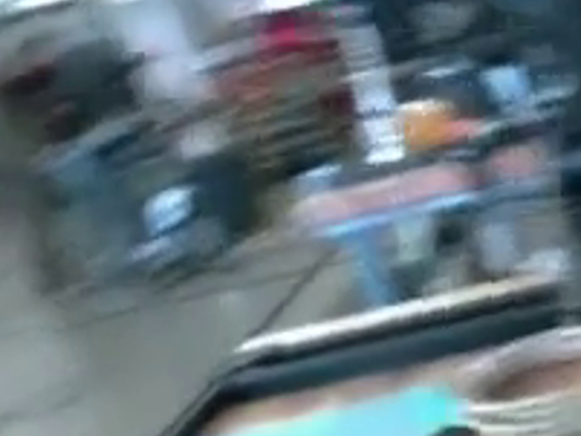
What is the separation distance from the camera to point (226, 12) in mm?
5036

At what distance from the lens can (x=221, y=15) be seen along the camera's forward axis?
5036mm

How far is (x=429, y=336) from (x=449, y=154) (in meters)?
1.34

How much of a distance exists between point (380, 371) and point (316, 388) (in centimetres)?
5.7

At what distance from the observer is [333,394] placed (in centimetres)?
77.8

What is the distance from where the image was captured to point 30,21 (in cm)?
514.0

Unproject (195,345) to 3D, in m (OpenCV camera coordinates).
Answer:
(-0.400, 0.567, 4.310)

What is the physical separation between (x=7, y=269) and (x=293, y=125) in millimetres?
1684

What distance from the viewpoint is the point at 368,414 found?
585 mm

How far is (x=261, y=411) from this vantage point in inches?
31.20

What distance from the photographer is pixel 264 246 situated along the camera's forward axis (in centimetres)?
526.5

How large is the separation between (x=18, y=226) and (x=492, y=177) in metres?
3.74

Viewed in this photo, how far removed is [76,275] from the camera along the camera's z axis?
535.4 centimetres

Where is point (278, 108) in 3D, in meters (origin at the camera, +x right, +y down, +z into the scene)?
(-0.032, -0.555, 5.066)

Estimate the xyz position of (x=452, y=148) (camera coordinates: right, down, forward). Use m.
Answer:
(0.362, -0.156, 2.102)

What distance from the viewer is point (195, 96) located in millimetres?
5108

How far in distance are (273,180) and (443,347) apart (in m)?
4.38
